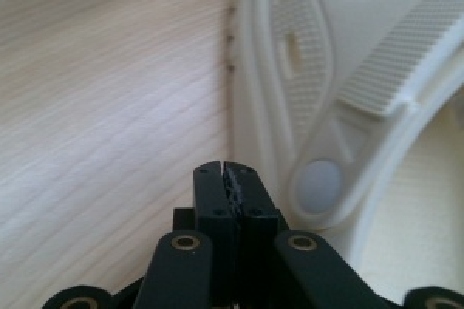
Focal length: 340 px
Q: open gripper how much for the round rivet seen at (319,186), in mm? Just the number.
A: 13
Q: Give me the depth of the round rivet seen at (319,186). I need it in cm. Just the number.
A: 9.5
